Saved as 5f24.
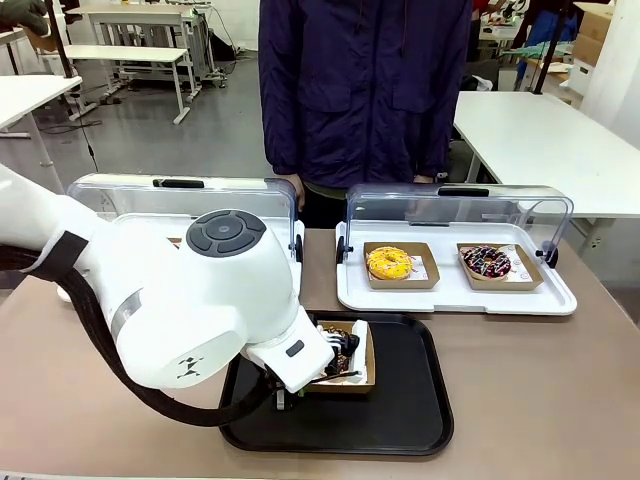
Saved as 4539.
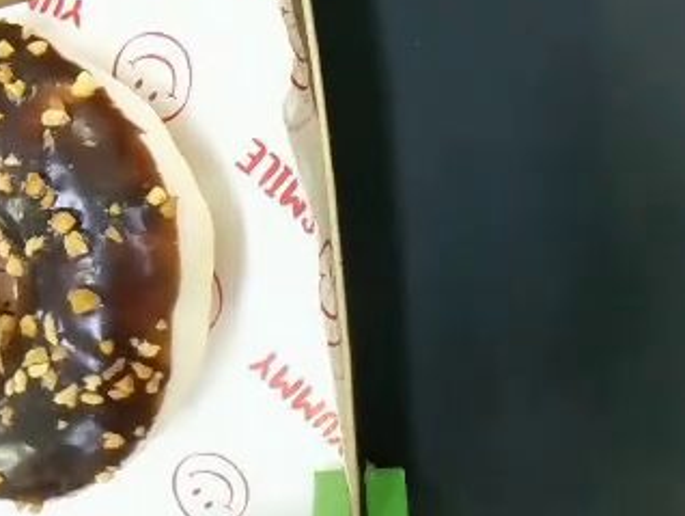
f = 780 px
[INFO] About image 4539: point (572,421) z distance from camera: 15.0 centimeters
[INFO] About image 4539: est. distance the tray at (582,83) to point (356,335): 6.6 centimeters
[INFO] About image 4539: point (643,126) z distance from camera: 13.7 centimeters
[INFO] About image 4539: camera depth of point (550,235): 14.4 centimeters
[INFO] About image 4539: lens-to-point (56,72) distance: 12.1 centimeters
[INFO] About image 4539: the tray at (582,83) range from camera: 13.8 centimeters
